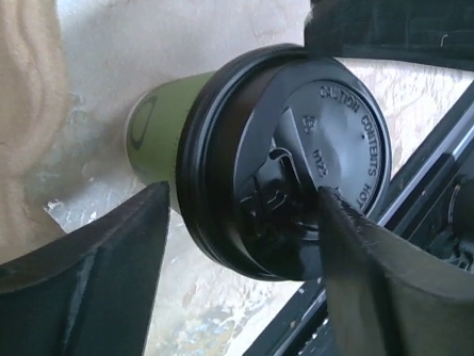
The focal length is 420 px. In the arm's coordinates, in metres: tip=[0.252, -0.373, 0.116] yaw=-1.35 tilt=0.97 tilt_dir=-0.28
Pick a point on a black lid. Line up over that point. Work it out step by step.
Black lid: at (284, 125)
Going straight down, the gripper lands at: (241, 194)
Gap right in the picture ~ 0.006 m
Gap up in the picture ~ 0.025 m
Picture right, in the arm's axes = (cos(yaw), sin(yaw)) = (cos(-1.35), sin(-1.35)) = (0.219, -0.976)
Picture up, in the arm's axes = (-sin(yaw), cos(yaw)) = (0.976, 0.219)
Move = gap right * picture right + gap up * picture up = 0.006 * (0.219, -0.976) + 0.025 * (0.976, 0.219) = (0.026, 0.000) m
New position = tip + move = (0.252, -0.373) + (0.026, 0.000) = (0.278, -0.373) m
Length of the move = sqrt(0.026**2 + 0.000**2) = 0.026 m
Lined up already (within 0.02 m)? 0.026 >= 0.02, so no
